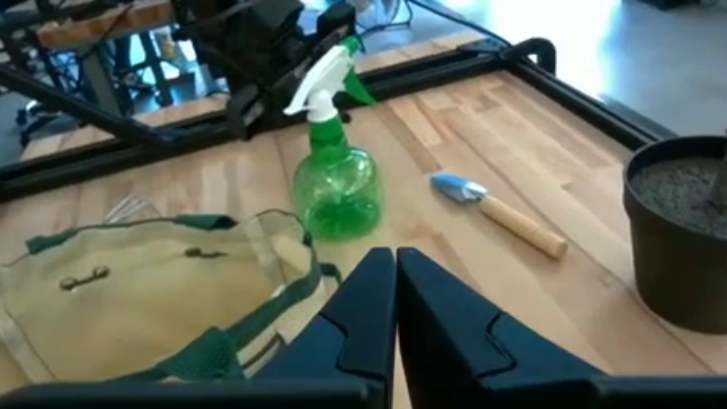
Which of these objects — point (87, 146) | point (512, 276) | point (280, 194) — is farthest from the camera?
point (87, 146)

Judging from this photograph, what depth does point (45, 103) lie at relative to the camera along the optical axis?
24.24 inches

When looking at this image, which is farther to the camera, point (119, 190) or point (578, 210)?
point (119, 190)

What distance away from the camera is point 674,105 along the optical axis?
2.184 metres

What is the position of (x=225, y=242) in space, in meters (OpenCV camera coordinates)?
(-0.081, 0.023, 0.308)

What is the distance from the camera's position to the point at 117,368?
0.996ft

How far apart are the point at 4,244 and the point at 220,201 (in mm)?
252

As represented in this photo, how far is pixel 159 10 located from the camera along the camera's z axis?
1.509 meters

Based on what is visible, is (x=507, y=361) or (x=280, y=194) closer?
(x=507, y=361)

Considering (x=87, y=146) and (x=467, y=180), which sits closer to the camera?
(x=467, y=180)

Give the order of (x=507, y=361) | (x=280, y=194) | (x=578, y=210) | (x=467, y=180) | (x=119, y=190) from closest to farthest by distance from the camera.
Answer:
(x=507, y=361) < (x=578, y=210) < (x=467, y=180) < (x=280, y=194) < (x=119, y=190)

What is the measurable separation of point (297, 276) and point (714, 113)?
2.346 metres

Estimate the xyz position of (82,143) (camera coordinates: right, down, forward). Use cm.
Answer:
(-41.9, -9.1, 76.7)

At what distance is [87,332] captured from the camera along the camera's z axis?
0.304 meters

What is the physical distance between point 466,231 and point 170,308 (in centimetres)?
27.2

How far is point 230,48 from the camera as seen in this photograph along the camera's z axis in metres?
0.499

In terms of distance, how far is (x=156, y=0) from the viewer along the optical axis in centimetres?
151.2

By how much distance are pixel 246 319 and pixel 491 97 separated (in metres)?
0.546

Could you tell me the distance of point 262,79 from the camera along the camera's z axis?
1.641 feet

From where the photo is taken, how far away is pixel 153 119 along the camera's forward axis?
31.07 inches

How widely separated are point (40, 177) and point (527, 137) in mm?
616

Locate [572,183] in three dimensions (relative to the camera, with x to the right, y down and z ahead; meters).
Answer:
(0.205, -0.021, 0.518)

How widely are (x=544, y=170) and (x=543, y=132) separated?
0.266 feet
